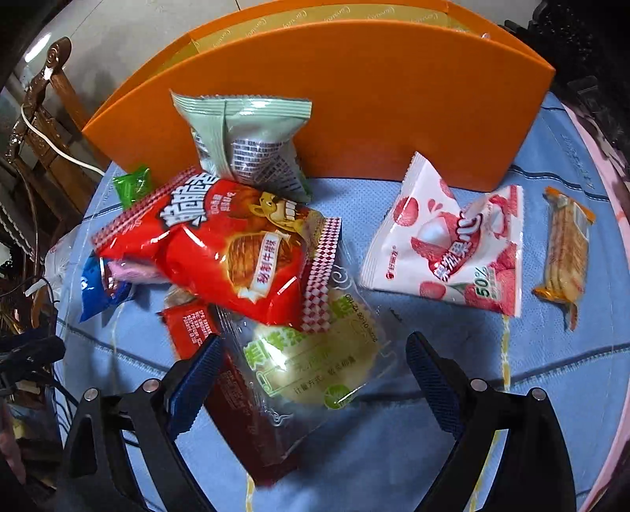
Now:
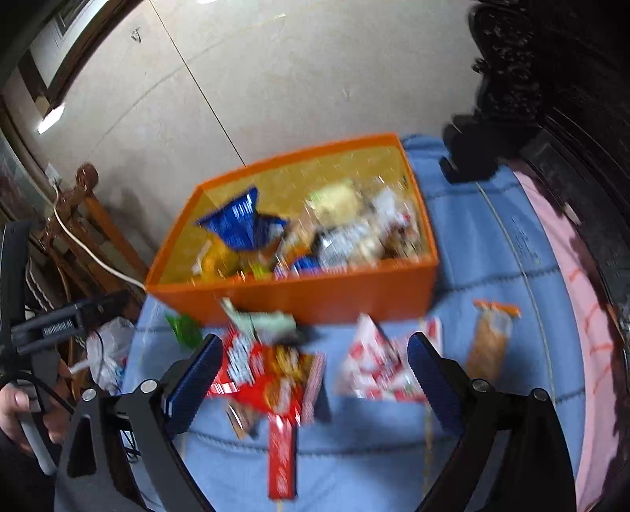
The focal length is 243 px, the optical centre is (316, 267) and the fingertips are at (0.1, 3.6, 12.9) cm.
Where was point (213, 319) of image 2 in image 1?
[174, 170]
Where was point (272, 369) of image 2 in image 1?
[247, 212]
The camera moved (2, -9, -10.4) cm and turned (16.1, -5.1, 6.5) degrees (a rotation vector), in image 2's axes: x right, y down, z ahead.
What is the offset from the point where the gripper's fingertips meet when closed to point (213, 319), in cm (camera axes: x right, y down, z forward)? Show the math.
Same point in image 1: (174, 170)
Lens distortion: too large to triangulate
Depth by eye ≈ 30.3 cm
Right of the camera ≈ -14.0 cm
Down from the camera ≈ 7.0 cm
Offset = (right, down, depth) - fingertips = (-14.0, 7.0, 30.3) - (0.1, 3.6, 12.9) = (-14.1, 3.4, 17.4) cm
Would closing now pinch that exact spot? no
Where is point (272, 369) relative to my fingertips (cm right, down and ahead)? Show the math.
Same point in image 1: (247, 212)
Lens distortion: too large to triangulate
Depth by eye ≈ 22.2 cm
Right of the camera ≈ -4.3 cm
Down from the camera ≈ 10.0 cm
Offset = (right, down, depth) - fingertips = (-4.3, 10.0, 22.2) - (0.1, 3.6, 12.9) = (-4.4, 6.4, 9.3) cm
Would closing now pinch that exact spot? no
